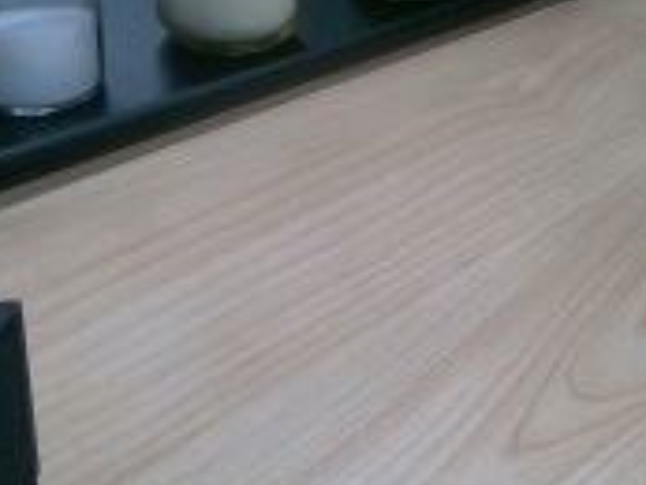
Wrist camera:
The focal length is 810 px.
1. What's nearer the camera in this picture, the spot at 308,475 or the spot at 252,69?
the spot at 308,475
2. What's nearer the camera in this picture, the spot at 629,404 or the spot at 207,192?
the spot at 629,404
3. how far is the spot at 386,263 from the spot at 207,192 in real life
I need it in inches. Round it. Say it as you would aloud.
three inches
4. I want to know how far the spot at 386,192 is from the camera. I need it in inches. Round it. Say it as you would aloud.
twelve inches
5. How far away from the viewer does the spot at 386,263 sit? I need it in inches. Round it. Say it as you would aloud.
ten inches
